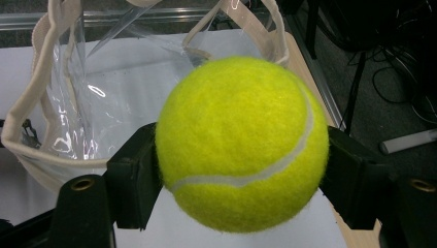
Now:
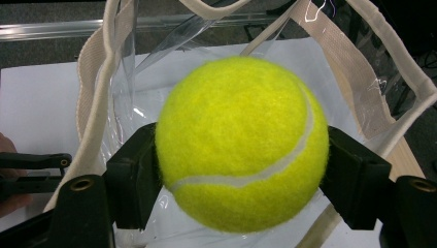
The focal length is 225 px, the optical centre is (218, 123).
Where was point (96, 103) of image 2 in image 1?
[42, 56]
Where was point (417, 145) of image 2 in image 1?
[366, 129]
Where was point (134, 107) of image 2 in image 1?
[91, 87]
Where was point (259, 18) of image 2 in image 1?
hidden
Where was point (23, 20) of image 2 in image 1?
out of view
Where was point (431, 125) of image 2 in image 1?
[377, 111]
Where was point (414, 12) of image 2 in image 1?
[362, 11]
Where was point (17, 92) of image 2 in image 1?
out of view
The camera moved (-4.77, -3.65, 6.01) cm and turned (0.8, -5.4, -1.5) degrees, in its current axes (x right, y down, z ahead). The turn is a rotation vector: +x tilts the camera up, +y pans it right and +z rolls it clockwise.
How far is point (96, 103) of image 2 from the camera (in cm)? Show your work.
Match in image 1: (42, 56)
Lens distortion: small
With the camera's turn undone = (42, 56) rotated by (-0.8, 5.4, 1.5) degrees = (76, 60)
Parallax in y = 60 - 103 = -43 px
Pixels from centre = 60 - 123 = -63 px
Depth = (focal length × move down - pixels from centre × move ahead) / parallax = (225 × (-3.65) - (-63) × 6.01) / (-43) = (-821.25 - (-378.63)) / (-43) = -442.62 / (-43) = 10.3 cm
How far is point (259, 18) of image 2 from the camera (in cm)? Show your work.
Match in image 1: hidden, so can't triangulate
Depth by eye ≈ 134.9 cm
